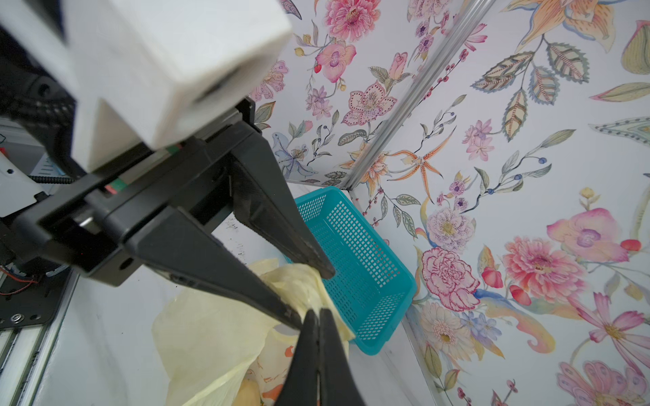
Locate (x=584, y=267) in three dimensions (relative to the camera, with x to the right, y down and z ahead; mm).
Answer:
(469, 120, 398)

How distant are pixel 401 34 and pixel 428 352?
79.2 cm

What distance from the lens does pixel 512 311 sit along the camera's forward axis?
479 millimetres

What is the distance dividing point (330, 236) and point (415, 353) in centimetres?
36.7

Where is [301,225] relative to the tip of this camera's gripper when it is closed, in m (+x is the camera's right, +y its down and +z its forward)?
(-0.009, -0.036, 0.020)

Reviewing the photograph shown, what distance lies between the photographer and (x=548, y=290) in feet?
1.424

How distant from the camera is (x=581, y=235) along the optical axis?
1.324ft

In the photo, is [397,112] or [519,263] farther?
[397,112]

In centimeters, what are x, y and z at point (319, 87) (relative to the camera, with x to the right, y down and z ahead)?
(0.5, -28.2, 63.9)

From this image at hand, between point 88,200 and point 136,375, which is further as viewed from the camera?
point 136,375

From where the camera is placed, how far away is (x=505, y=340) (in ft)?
1.584

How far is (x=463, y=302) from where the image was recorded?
55.8cm

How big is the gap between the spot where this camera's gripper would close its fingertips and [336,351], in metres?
0.026

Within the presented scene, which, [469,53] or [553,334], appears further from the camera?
[469,53]

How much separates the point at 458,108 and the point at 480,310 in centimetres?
47.8

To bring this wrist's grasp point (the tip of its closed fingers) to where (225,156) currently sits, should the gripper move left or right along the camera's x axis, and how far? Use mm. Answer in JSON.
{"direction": "left", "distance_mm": 44}

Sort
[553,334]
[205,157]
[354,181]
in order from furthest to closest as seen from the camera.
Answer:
[354,181] > [553,334] > [205,157]

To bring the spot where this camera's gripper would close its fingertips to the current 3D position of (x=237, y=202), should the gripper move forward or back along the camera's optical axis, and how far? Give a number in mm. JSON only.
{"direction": "forward", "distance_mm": 40}

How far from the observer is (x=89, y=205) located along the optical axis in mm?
80

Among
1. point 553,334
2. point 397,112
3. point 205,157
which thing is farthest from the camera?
point 397,112

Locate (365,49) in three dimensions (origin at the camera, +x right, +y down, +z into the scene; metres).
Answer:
(0.125, -0.354, 0.594)

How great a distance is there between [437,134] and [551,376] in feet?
1.775

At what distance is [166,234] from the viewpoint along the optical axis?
0.271 ft

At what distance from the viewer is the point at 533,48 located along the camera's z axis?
1.589 feet

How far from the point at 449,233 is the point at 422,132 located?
0.297 metres

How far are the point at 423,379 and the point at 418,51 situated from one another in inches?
31.56

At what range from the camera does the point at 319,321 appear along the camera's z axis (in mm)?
85
